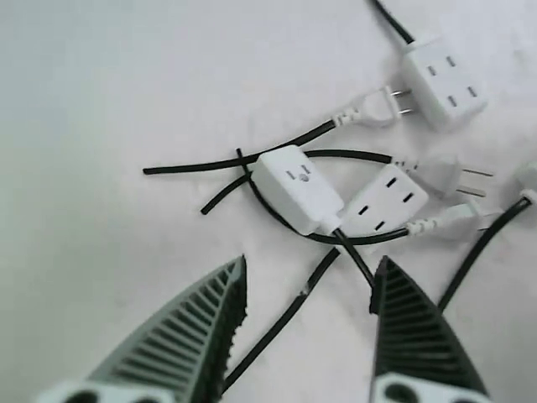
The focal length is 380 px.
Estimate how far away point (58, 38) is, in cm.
27.8
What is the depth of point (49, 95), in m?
0.270
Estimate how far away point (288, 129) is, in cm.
24.3
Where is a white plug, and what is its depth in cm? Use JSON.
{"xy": [442, 174], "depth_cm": 22.5}
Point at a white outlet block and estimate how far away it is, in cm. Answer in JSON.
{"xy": [392, 197], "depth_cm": 21.3}
